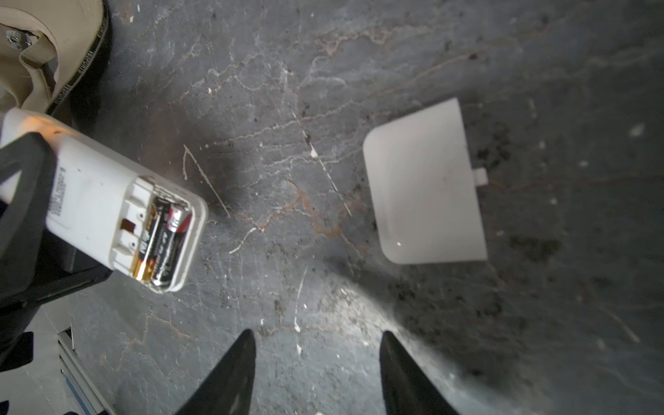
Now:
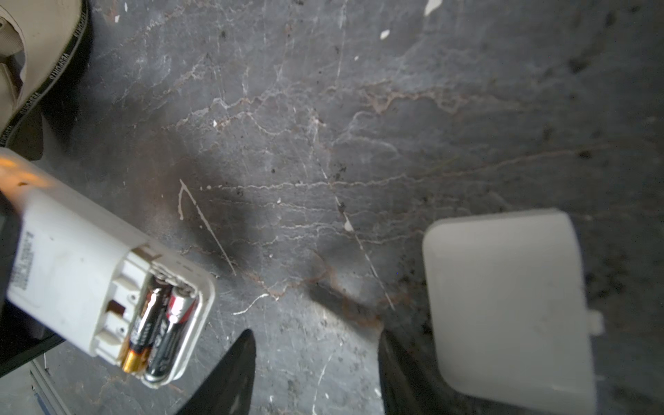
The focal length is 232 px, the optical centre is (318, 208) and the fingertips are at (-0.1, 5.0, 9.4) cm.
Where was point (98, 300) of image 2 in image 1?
[114, 216]
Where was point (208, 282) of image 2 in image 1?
[200, 203]
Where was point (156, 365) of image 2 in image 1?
[160, 271]
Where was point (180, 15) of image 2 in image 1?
[180, 6]
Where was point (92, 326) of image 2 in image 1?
[110, 239]
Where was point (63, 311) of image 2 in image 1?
[87, 229]
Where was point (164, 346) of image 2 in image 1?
[166, 254]
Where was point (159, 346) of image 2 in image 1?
[162, 253]
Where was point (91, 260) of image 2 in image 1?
[108, 184]
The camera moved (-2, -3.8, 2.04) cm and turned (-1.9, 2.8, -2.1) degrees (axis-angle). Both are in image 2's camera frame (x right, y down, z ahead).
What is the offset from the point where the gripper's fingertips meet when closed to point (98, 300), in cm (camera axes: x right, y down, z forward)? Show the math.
Same point in image 1: (114, 216)
Lens distortion: small
With the camera's turn undone = (114, 216) rotated by (1.9, -2.8, 2.1) degrees = (93, 200)
Shift in y = 200 - 300 = -100 px
Pixels from centre = 200 - 208 = -8 px
Depth = (focal length × move down - pixels from centre × move ahead) / shift = (232 × (-3.8) - (-8) × 2.04) / (-100) = (-881.6 - (-16.32)) / (-100) = -865.28 / (-100) = 8.7 cm
Right of the camera ≈ -8.2 cm
Down from the camera ≈ 3.2 cm
From the fingertips = (right, down, depth) - fingertips = (-8.2, 3.2, 8.7) - (-0.1, 5.0, 9.4) = (-8.1, -1.8, -0.7) cm
Between the fingers? no
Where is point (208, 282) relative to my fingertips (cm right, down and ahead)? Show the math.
Same point in image 1: (200, 203)
Lens distortion: small
With the camera's turn undone = (200, 203) rotated by (1.9, -2.8, 2.1) degrees = (186, 190)
Shift in y = 190 - 282 = -92 px
Pixels from centre = 190 - 208 = -18 px
Depth = (focal length × move down - pixels from centre × move ahead) / shift = (232 × (-3.8) - (-18) × 2.04) / (-92) = (-881.6 - (-36.72)) / (-92) = -844.88 / (-92) = 9.2 cm
Right of the camera ≈ -4.3 cm
Down from the camera ≈ 2.7 cm
From the fingertips = (right, down, depth) - fingertips = (-4.3, 2.7, 9.2) - (-0.1, 5.0, 9.4) = (-4.2, -2.3, -0.2) cm
Between the fingers? no
